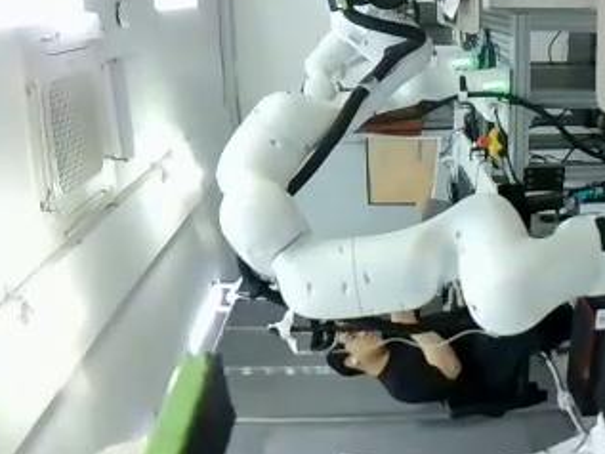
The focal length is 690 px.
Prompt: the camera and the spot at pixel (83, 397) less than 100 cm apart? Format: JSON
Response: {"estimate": false}

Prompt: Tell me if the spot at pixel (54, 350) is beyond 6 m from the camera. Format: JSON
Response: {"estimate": false}

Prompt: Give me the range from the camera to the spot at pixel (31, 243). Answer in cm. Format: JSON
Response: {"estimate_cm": 258.0}

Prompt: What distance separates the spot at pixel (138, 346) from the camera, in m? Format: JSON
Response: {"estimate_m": 3.668}

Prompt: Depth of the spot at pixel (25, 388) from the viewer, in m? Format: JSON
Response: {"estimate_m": 2.473}

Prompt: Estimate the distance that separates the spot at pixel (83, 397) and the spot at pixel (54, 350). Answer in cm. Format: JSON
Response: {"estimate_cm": 37.3}

